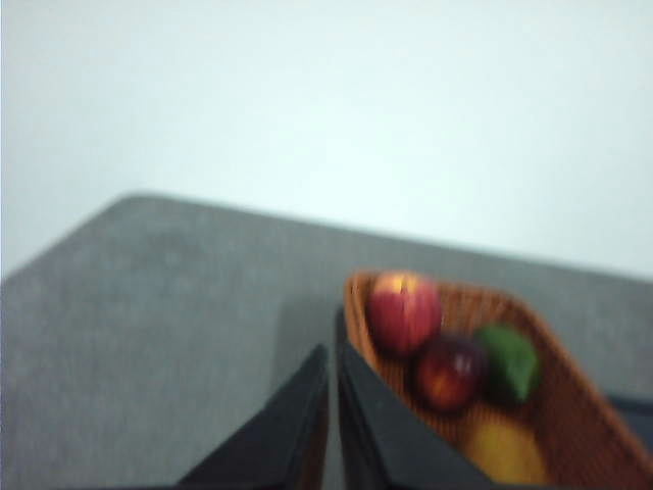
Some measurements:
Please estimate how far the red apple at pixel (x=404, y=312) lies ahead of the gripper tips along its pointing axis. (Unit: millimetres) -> The red apple at pixel (x=404, y=312): 257 mm.
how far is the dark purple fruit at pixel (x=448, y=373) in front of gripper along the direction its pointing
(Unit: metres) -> 0.199 m in the pointing direction.
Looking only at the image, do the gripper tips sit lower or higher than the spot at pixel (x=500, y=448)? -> The gripper tips are higher in the image.
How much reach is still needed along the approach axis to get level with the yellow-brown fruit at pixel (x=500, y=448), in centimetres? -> 12.5 cm from the fingertips.
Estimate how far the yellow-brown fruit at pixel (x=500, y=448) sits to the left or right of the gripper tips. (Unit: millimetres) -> I'd say 103 mm to the right.
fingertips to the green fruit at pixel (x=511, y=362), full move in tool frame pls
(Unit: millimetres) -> The hand-frame displacement from the fingertips to the green fruit at pixel (x=511, y=362) is 147 mm to the right, 156 mm down and 224 mm forward.
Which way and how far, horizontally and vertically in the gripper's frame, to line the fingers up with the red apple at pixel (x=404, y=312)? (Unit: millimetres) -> To line the gripper up with the red apple at pixel (x=404, y=312) in its own frame, it should move 61 mm to the right and 128 mm down.
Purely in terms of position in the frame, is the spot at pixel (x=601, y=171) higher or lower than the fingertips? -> In the frame, the spot at pixel (x=601, y=171) appears higher than the fingertips.
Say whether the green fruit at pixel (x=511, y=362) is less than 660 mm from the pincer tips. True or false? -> True.
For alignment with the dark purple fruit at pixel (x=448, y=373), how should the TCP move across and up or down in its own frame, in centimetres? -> It's 8.8 cm to the right and 14.8 cm down.
